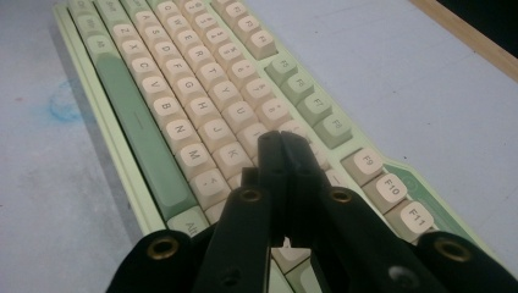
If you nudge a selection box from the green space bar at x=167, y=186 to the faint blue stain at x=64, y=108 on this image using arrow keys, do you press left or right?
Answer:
left
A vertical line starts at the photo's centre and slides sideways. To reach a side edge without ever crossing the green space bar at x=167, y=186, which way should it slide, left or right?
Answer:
right
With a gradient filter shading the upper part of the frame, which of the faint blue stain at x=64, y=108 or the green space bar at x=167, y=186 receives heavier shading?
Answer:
the faint blue stain
